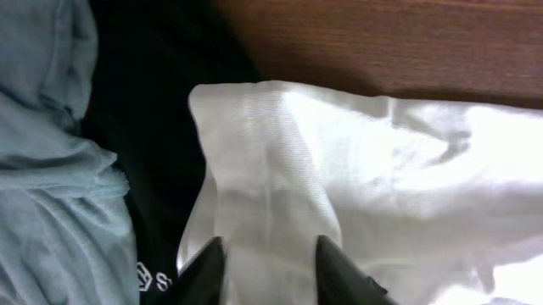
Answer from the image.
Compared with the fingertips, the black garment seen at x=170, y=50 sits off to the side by 4.7 cm left.
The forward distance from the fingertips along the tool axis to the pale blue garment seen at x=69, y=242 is 3.8 cm.
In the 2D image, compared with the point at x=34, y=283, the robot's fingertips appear higher.
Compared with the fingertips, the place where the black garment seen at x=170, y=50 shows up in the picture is higher.
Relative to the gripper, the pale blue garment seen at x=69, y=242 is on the left.
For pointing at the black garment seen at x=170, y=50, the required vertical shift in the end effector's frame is up.
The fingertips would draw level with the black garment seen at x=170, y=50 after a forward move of 6.5 cm.
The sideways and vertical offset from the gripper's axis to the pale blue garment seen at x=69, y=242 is 10.7 cm left and 3.4 cm down.
